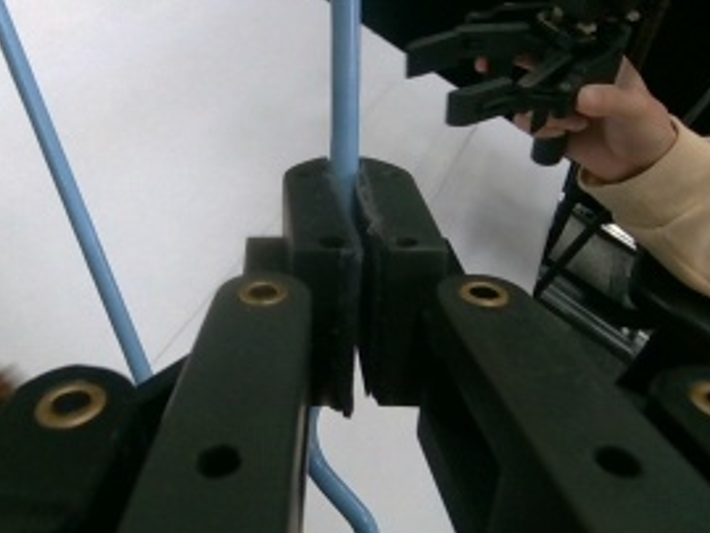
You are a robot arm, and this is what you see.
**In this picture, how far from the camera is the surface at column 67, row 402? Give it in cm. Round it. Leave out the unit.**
6

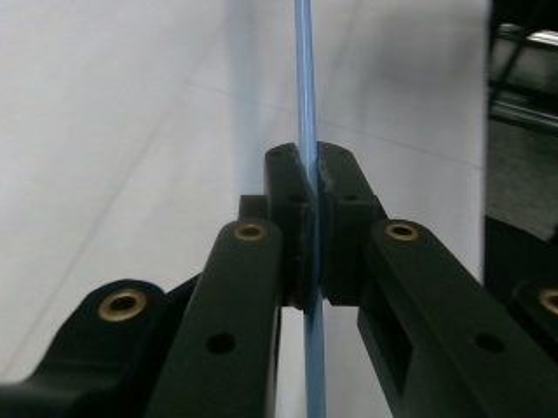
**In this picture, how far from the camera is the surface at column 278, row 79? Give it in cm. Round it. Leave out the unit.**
26

